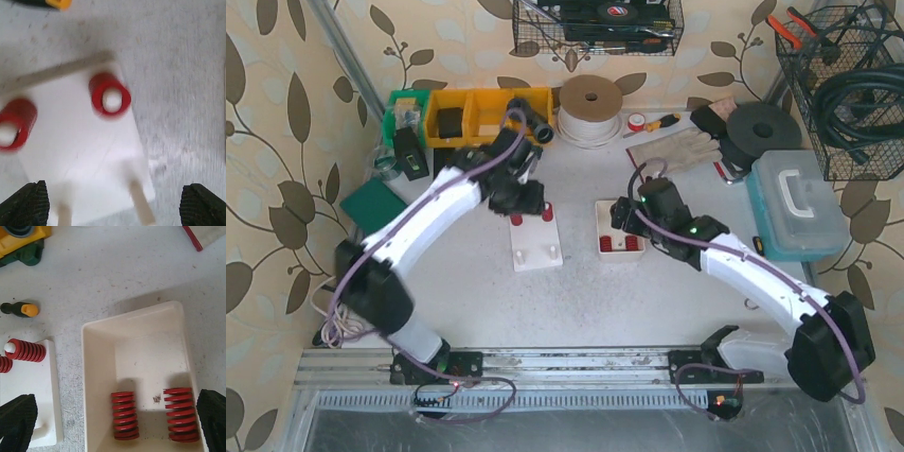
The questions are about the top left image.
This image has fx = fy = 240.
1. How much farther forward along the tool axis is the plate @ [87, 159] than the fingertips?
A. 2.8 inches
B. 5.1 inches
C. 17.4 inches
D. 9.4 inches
B. 5.1 inches
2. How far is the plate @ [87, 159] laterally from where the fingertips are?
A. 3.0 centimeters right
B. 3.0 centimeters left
B. 3.0 centimeters left
